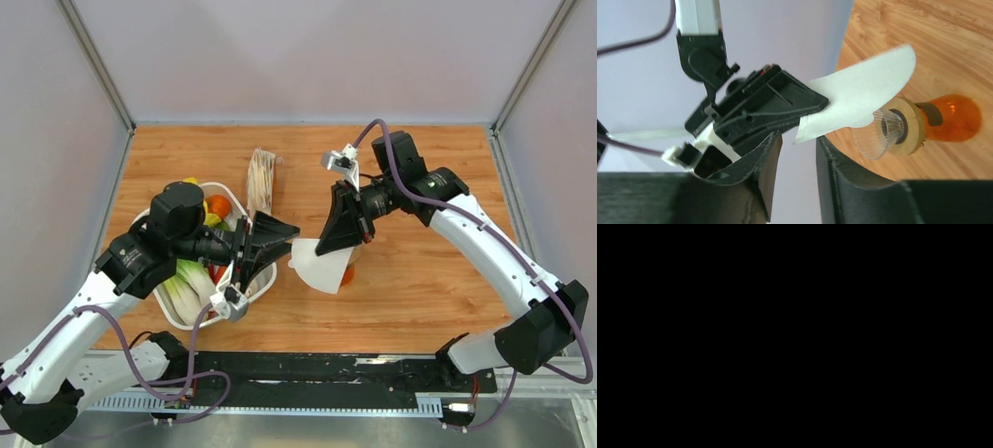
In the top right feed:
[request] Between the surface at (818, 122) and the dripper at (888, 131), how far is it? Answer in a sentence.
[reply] Measured in 3D, the distance from the dripper at (888, 131) to the surface at (818, 122) is 8.3 inches.
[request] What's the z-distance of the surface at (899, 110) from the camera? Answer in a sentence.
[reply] The distance from the camera to the surface at (899, 110) is 12.7 inches.
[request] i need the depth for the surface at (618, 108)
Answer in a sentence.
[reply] The surface at (618, 108) appears at a camera distance of 29.9 inches.
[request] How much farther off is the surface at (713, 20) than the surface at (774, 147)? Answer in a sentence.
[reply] In this image, the surface at (713, 20) is behind the surface at (774, 147) by roughly 5.6 inches.
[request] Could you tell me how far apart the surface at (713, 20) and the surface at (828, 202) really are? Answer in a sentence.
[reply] distance from the surface at (713, 20) to the surface at (828, 202) is roughly 10.8 inches
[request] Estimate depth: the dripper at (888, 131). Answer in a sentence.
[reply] The image puts the dripper at (888, 131) at a depth of 12.9 inches.
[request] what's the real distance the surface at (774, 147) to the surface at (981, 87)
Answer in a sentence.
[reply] A straight line from the surface at (774, 147) to the surface at (981, 87) would be 15.3 inches long.
